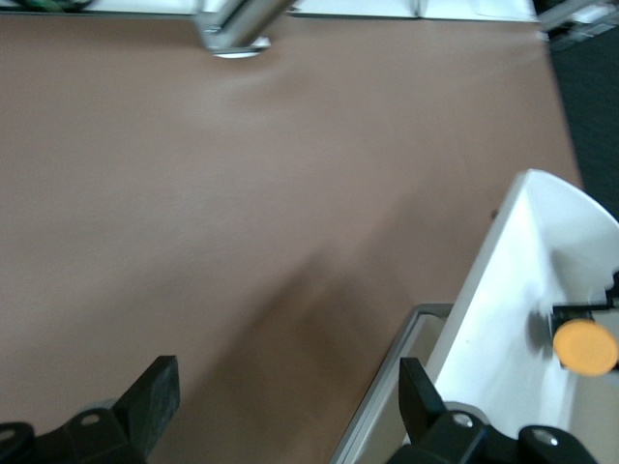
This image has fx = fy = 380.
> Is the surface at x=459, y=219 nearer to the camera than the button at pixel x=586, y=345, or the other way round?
button at pixel x=586, y=345
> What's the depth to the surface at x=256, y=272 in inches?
15.8
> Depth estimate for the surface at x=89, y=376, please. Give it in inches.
11.4
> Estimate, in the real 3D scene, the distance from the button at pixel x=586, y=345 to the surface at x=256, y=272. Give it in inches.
12.1
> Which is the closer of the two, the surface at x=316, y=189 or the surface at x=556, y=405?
surface at x=556, y=405
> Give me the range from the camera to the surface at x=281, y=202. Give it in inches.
17.1
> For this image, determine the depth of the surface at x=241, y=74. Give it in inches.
16.7
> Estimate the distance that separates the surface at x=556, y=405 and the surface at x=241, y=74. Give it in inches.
18.3
